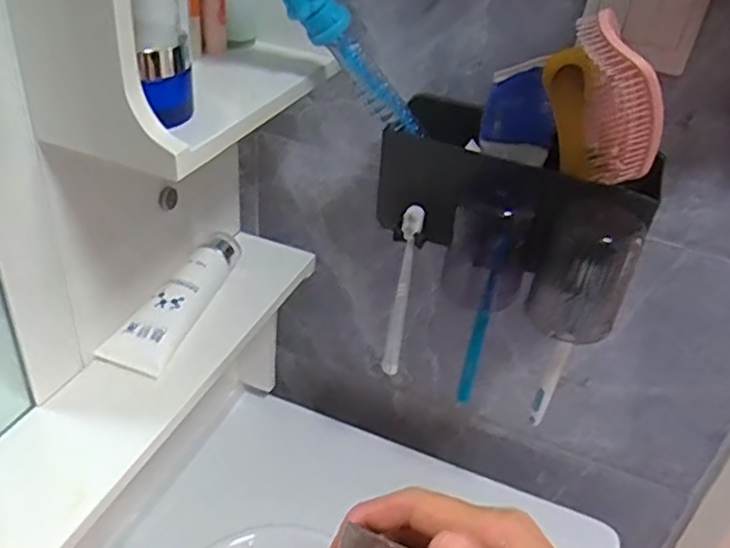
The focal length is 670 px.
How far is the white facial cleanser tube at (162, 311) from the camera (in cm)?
59.1
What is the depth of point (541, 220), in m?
0.506
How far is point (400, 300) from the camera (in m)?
0.611
